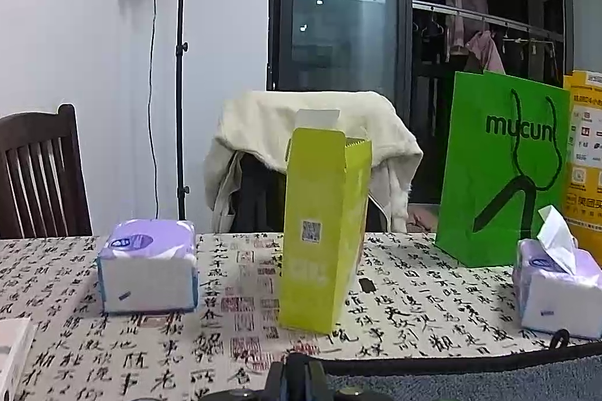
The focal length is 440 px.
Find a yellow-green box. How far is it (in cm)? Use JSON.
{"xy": [329, 166], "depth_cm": 34.9}
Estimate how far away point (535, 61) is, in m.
2.717
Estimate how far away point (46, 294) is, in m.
0.454
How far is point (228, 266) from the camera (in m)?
0.560
